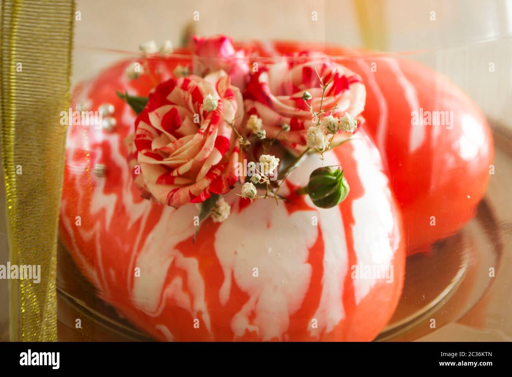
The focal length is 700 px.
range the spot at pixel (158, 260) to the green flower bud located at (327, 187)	0.06 m.
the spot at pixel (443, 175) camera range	0.23 m.
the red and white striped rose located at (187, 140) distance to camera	0.21 m.
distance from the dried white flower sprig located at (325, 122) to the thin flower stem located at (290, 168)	0.02 m.
